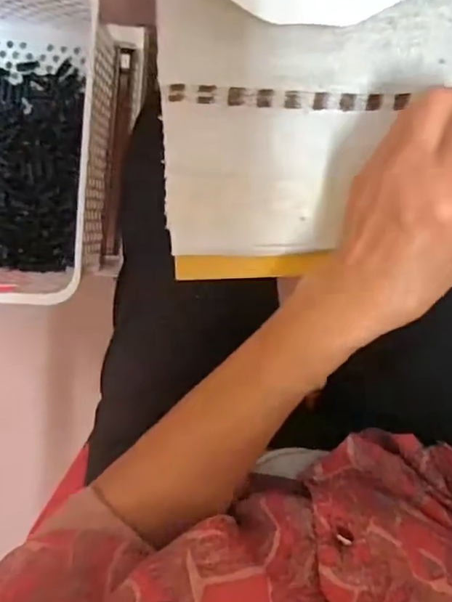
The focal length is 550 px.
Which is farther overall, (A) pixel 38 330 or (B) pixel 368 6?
(A) pixel 38 330

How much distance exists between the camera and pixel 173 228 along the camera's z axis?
1.157 ft

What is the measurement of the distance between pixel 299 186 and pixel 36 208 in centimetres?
40.0

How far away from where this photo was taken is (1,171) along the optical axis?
63.3 cm

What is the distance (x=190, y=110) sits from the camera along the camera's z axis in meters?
0.33

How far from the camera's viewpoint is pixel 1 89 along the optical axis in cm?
63.0

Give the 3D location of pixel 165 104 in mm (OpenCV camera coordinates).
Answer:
(-36, -124, 342)

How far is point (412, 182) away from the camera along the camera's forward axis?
10.04 inches

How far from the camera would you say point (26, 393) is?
102.2 cm

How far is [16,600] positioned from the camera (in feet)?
0.93

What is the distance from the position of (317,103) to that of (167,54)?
98 millimetres

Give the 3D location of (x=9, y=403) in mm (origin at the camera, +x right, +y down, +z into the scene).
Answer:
(-372, 172, 1028)

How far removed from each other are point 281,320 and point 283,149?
106 millimetres

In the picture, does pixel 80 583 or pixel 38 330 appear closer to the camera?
pixel 80 583

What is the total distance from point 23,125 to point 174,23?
35.0 cm

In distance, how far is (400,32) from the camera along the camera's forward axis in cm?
32.0

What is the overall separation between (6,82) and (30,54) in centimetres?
4.1

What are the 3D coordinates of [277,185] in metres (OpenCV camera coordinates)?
(0.033, -0.074, 0.340)

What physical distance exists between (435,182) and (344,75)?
0.12 m

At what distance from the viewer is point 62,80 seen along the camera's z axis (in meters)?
0.62
